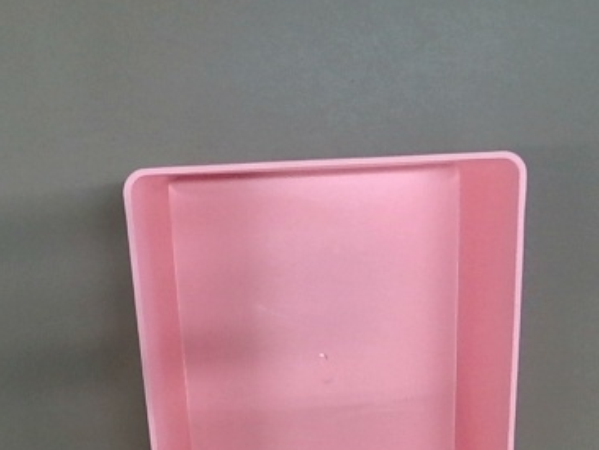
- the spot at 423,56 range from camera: 47.1 cm
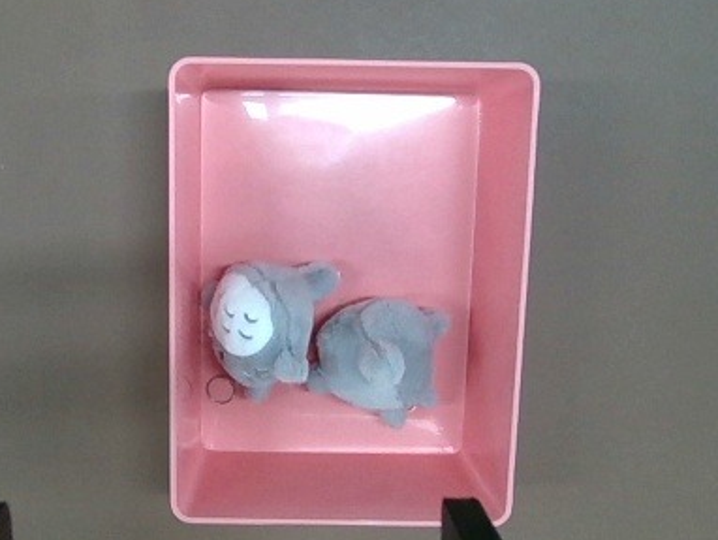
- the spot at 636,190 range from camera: 60.6 cm
